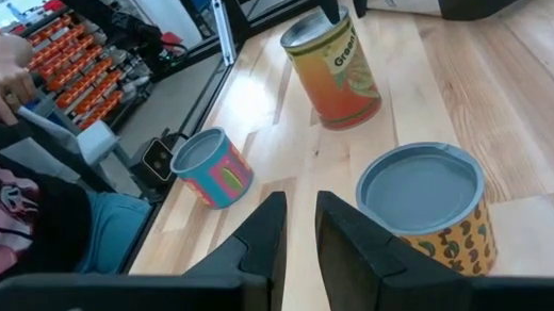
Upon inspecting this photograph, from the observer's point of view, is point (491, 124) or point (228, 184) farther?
point (228, 184)

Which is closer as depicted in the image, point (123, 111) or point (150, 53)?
point (150, 53)

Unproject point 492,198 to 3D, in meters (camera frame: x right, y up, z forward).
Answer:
(0.140, -0.028, 0.225)

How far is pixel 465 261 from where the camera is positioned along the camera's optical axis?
181 mm

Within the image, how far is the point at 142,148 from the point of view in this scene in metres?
0.435

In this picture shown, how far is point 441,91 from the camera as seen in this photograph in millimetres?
323

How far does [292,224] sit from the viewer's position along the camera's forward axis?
293 mm

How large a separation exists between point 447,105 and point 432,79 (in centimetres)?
5.0

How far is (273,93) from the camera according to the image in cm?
49.2

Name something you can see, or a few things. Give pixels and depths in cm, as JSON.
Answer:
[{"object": "table", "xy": [296, 215], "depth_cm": 29.7}]

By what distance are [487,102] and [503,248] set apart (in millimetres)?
137

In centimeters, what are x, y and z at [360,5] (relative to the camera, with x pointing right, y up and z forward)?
(7.2, 12.9, 29.4)

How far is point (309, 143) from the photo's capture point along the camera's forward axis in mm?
364

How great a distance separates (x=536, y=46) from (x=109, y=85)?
13.311 feet

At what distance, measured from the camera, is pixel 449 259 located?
17.8 centimetres

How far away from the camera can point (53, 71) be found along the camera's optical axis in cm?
332.3

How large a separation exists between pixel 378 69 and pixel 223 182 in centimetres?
22.4

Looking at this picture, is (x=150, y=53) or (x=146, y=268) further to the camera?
(x=150, y=53)
